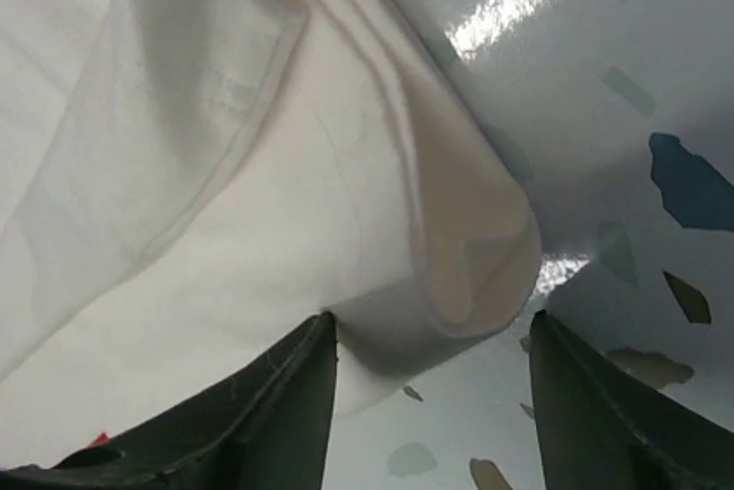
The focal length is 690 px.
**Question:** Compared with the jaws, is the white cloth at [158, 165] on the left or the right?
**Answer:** left

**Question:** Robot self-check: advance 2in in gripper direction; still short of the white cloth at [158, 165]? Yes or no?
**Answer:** No

